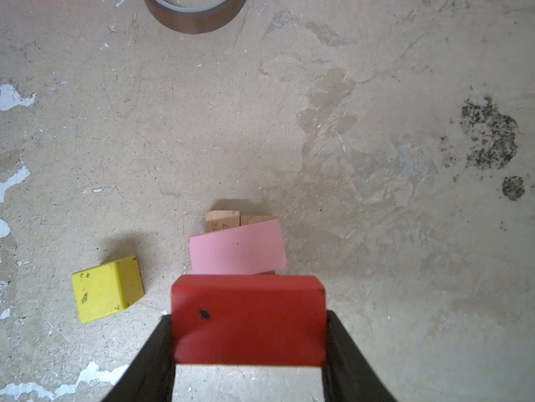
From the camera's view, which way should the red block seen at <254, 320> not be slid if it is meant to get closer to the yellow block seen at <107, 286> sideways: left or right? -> right
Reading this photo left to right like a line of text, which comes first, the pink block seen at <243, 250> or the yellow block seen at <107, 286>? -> the yellow block
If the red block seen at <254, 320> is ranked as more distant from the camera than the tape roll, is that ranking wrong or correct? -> wrong
